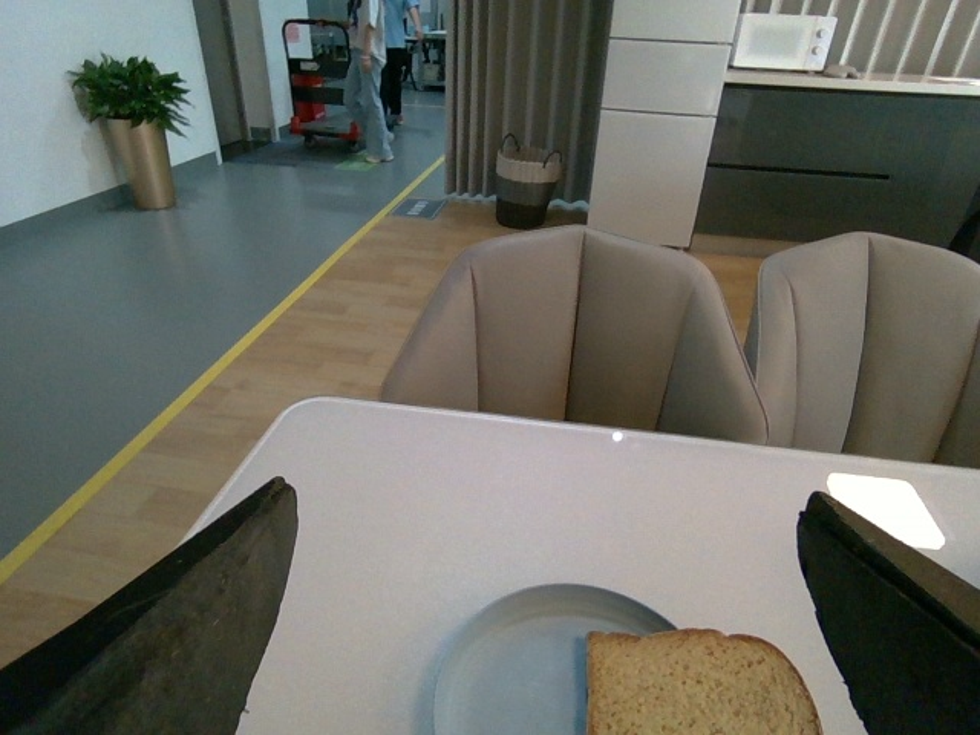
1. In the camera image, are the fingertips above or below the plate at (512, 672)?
above
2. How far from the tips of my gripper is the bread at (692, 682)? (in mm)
approximately 367 mm
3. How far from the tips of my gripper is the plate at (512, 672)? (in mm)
approximately 392 mm
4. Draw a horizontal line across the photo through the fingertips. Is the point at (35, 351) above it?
yes
